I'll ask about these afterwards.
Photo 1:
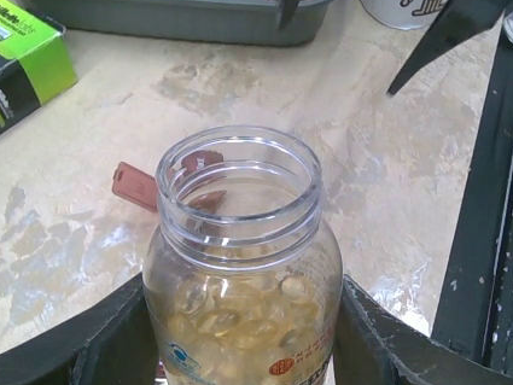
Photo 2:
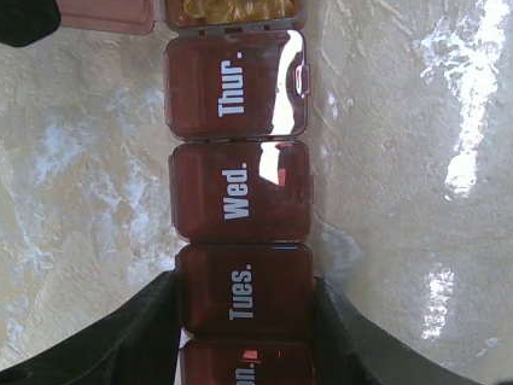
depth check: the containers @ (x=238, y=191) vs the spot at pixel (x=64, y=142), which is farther the spot at pixel (x=64, y=142)
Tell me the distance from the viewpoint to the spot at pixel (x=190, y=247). about 13.3 cm
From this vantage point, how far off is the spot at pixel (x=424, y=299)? about 14.7 cm
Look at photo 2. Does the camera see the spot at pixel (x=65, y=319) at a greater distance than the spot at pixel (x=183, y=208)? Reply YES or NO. YES
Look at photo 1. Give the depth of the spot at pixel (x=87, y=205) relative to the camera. about 37.3 cm
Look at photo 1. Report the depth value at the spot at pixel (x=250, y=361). about 10.6 cm
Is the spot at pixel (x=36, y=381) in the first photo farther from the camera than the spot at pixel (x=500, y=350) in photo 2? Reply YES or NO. NO
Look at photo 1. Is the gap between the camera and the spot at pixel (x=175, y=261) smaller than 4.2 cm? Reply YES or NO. NO
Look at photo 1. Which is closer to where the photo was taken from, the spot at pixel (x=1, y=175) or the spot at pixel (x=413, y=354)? the spot at pixel (x=413, y=354)
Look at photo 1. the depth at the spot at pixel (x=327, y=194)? about 38.7 cm
